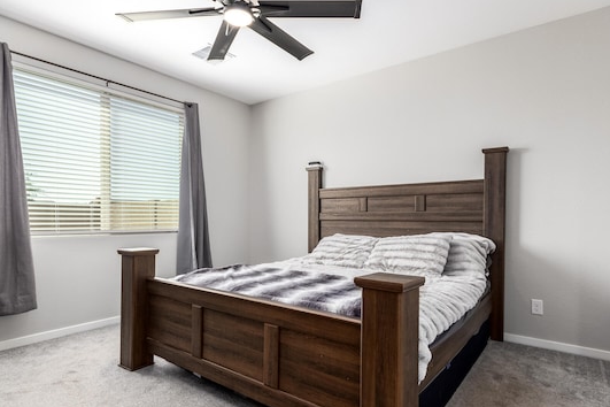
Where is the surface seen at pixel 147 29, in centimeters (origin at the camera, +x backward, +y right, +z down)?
(-298, -128, -141)

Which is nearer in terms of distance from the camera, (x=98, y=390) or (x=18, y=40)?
(x=98, y=390)

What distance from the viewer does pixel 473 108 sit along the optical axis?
316cm

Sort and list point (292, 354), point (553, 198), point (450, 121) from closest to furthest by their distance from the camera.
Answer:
1. point (292, 354)
2. point (553, 198)
3. point (450, 121)

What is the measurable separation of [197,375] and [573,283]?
279cm

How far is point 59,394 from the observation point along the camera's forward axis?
2.04 metres

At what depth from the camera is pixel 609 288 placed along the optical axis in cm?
254

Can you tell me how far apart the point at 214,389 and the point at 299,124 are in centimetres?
314

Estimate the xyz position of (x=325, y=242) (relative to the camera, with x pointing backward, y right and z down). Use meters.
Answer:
(-3.55, 0.21, 0.39)

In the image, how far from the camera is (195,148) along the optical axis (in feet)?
13.2

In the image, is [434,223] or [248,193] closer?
[434,223]

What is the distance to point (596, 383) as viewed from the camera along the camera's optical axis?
2164 millimetres

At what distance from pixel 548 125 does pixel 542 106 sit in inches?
6.5

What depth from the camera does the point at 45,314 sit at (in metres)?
2.98

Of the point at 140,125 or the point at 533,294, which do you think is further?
the point at 140,125

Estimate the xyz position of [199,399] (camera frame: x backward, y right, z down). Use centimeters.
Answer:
(-198, -59, 110)

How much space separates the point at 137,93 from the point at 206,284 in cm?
239

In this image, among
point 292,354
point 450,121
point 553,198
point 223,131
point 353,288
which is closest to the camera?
point 292,354

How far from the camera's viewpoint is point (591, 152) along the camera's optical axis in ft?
8.62

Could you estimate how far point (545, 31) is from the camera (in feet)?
9.37

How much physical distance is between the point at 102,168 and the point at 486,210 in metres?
3.47

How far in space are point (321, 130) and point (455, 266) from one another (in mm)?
2227

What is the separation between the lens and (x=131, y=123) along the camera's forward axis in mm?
3647
